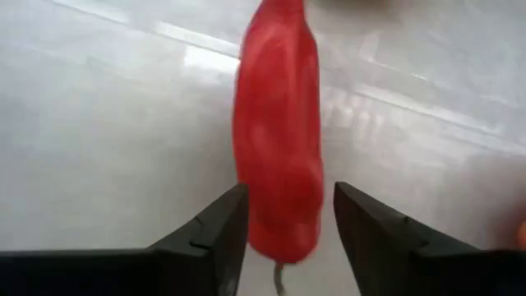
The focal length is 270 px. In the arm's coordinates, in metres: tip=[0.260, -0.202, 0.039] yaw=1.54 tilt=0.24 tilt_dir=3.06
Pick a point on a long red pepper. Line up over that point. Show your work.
Long red pepper: at (279, 140)
Spot straight below the gripper: (290, 189)
Offset right in the image ≈ -0.005 m
Offset up in the image ≈ 0.022 m
Image right, in the arm's axes = (cos(yaw), sin(yaw)) = (cos(1.54), sin(1.54)) = (0.031, 1.000)
Image up, in the arm's axes = (-sin(yaw), cos(yaw)) = (-1.000, 0.031)
Move = offset right * image right + offset up * image up = -0.005 * (0.031, 1.000) + 0.022 * (-1.000, 0.031) = (-0.022, -0.004) m
Goal = tip + move = (0.260, -0.202) + (-0.022, -0.004) = (0.238, -0.206) m
Length of the move = sqrt((-0.022)^2 + (-0.004)^2) = 0.022 m
Lined up before moving (within 0.02 m)? 0.022 >= 0.02, so no
